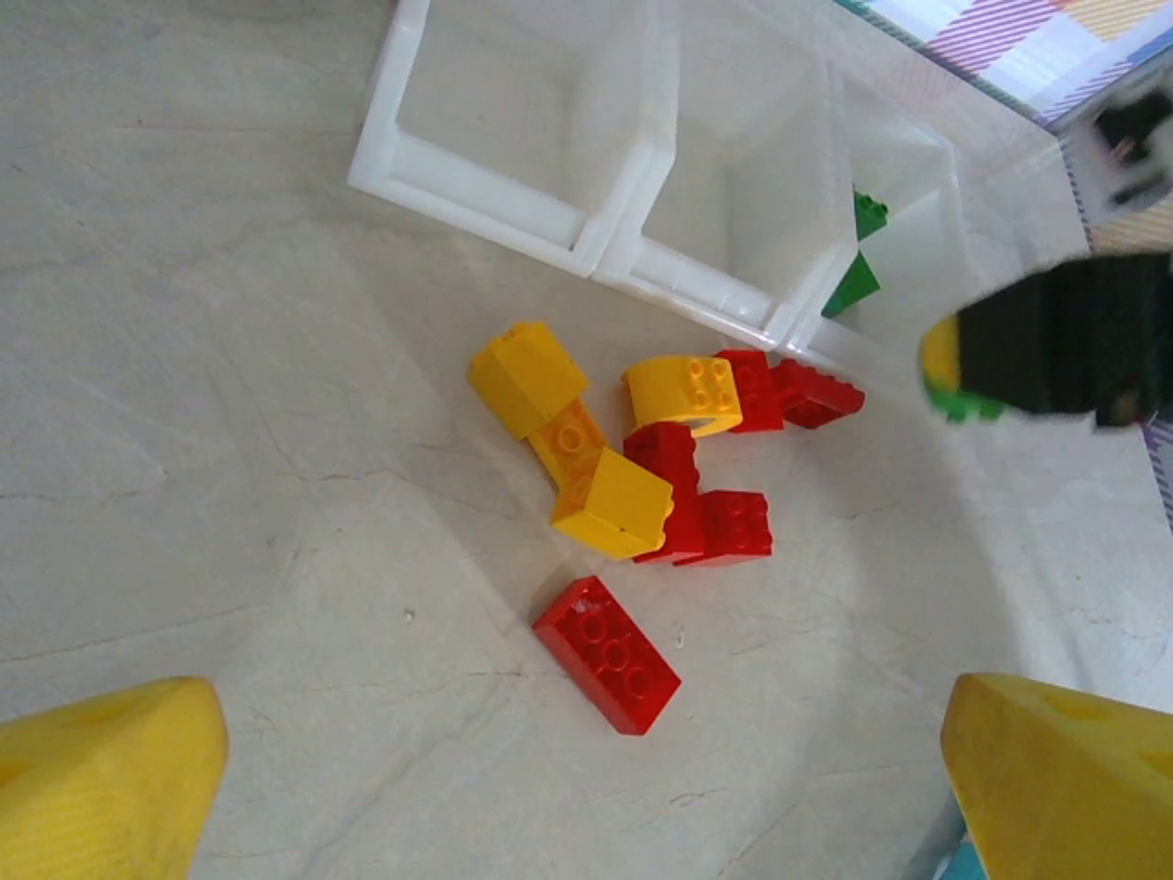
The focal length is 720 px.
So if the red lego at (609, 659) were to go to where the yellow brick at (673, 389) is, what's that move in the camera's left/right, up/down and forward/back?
Right 3.3 cm / up 11.8 cm / forward 4.1 cm

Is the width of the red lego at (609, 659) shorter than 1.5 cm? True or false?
False

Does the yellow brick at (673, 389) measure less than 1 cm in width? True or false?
False

